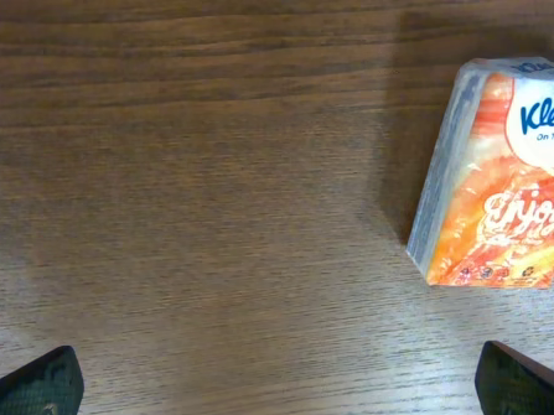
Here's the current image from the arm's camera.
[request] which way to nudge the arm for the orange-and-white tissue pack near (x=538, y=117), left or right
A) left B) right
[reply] B) right
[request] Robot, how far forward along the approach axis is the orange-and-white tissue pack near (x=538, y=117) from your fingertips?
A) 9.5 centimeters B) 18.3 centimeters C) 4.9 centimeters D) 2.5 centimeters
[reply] C) 4.9 centimeters
